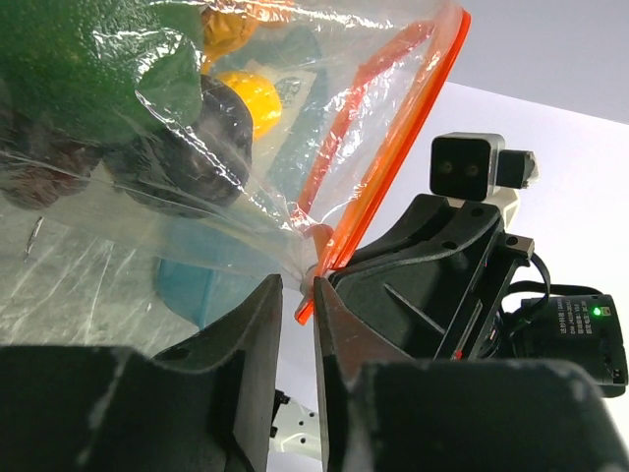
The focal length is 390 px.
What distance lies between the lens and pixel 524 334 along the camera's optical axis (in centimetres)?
25.0

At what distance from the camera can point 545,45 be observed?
0.70 metres

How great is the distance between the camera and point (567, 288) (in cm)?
26.7

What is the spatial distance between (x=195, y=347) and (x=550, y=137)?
3.180 feet

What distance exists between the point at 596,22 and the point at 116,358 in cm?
83.7

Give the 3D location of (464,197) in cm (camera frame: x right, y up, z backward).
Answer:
(10.1, 2.8, -25.6)

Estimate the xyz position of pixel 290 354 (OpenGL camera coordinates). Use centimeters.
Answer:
(-5.1, -26.2, -87.1)

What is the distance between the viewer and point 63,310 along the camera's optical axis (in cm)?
29.5

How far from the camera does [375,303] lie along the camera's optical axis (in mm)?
174

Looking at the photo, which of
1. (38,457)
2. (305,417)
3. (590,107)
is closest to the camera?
(38,457)

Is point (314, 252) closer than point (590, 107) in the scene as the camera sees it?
Yes

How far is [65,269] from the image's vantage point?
0.934ft

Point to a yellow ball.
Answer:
[251, 98]

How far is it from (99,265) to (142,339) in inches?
5.35

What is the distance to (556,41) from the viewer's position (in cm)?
68.1

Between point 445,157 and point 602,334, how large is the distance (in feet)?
0.47

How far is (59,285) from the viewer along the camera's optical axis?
28.4 cm

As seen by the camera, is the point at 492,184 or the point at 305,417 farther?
the point at 305,417
